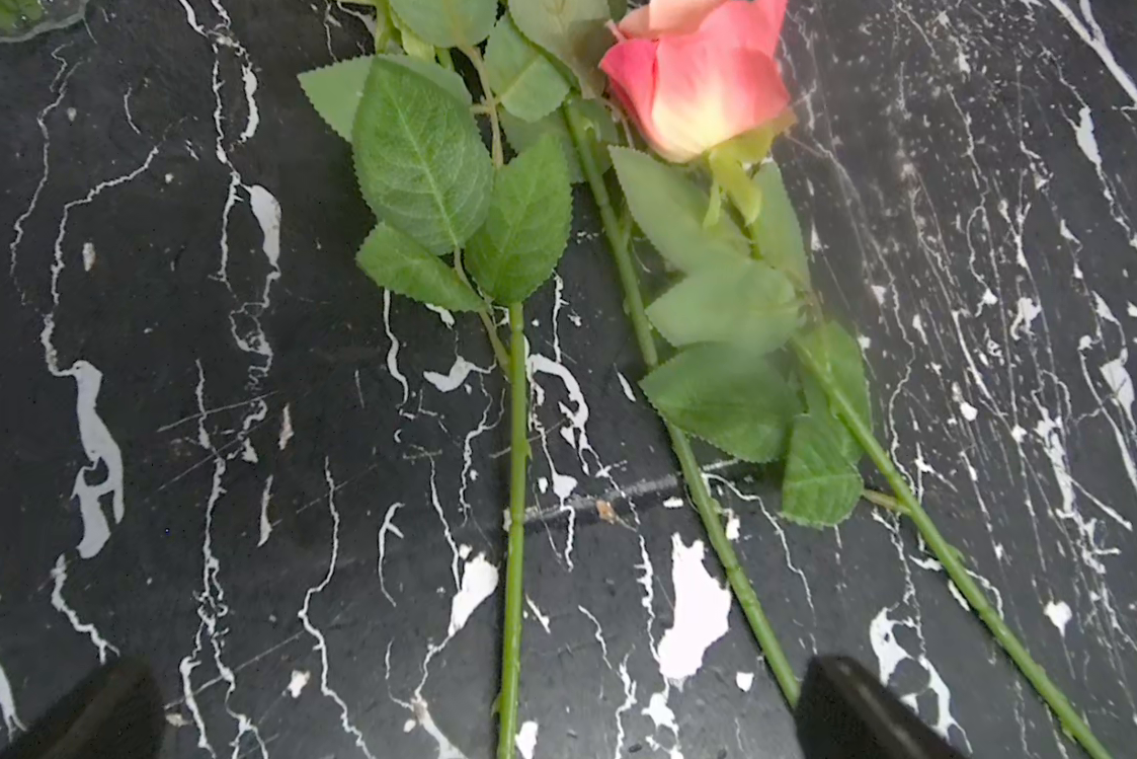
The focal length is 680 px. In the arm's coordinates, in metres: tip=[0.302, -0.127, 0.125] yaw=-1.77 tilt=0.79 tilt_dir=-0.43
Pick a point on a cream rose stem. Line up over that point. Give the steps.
Cream rose stem: pixel (942, 548)
Going straight down, the gripper lands at: (396, 607)
Offset right in the picture ≈ 0.191 m
Offset up in the picture ≈ 0.015 m
Picture right, in the arm's axes = (cos(yaw), sin(yaw)) = (cos(-1.77), sin(-1.77)) = (-0.198, -0.980)
Picture up, in the arm's axes = (-sin(yaw), cos(yaw)) = (0.980, -0.198)
Move = offset right × picture right + offset up × picture up = 0.191 × (-0.198, -0.980) + 0.015 × (0.980, -0.198) = (-0.023, -0.190) m
New position = tip + move = (0.302, -0.127) + (-0.023, -0.190) = (0.279, -0.317) m
Length of the move = √((-0.023)² + (-0.190)²) = 0.191 m
Lined up to begin with (within 0.02 m)? 0.191 ≥ 0.02, so no
